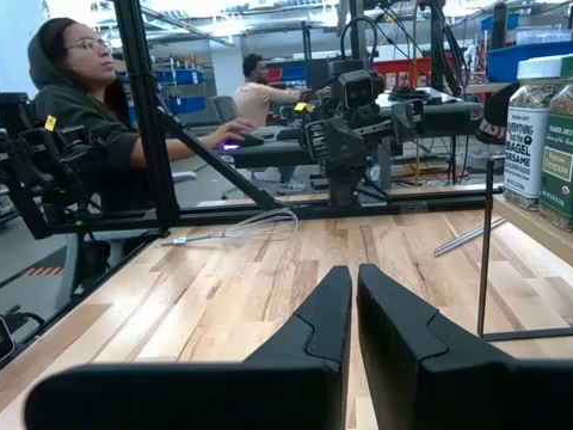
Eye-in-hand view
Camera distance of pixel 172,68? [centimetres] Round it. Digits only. 423
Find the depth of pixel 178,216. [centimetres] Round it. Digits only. 83
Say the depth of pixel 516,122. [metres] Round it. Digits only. 0.27
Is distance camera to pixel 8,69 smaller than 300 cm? No.
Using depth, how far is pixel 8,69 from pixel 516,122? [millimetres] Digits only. 5167
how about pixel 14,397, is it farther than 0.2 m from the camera Yes.
